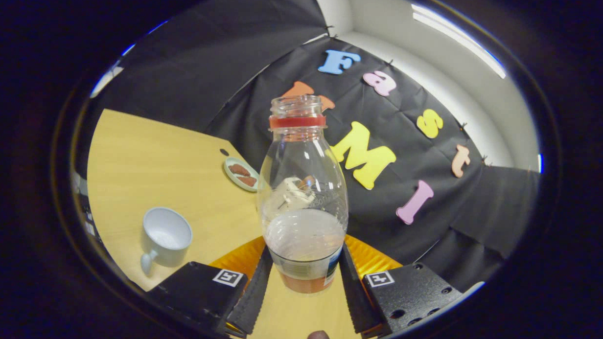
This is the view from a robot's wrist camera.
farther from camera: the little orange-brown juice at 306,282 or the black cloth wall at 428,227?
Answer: The black cloth wall
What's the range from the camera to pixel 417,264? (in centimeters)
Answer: About 6.0 cm
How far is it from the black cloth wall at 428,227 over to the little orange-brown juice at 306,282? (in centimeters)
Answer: About 100.9 cm
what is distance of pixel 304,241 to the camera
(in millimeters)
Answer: About 91 mm
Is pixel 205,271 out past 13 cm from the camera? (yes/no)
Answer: No
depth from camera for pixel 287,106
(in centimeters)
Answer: About 8.5 cm
